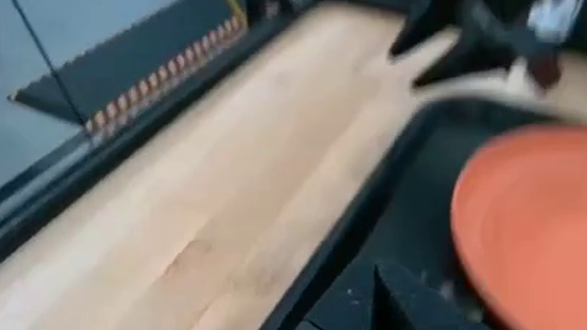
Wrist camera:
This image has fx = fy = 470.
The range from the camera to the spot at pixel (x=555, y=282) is 12.5 inches.
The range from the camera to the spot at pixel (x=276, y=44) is 23.9 inches.
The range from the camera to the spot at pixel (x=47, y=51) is 94.4 inches.
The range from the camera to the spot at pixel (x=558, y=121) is 18.3 inches.
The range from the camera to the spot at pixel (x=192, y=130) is 18.8 inches.
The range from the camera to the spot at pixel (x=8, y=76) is 88.1 inches.
